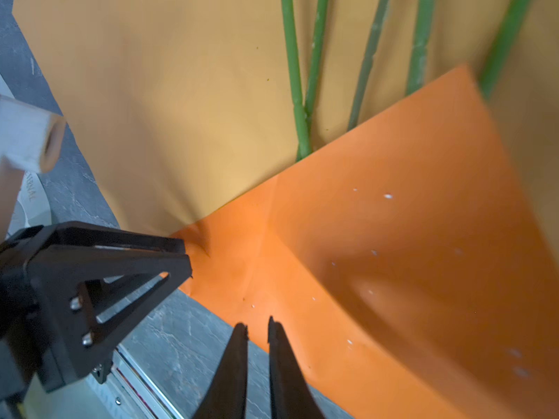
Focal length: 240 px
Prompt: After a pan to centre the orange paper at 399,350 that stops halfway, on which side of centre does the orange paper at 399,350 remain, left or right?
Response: right

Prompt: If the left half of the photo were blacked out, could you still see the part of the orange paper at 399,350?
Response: yes

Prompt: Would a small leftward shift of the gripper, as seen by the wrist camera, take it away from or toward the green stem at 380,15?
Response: away from

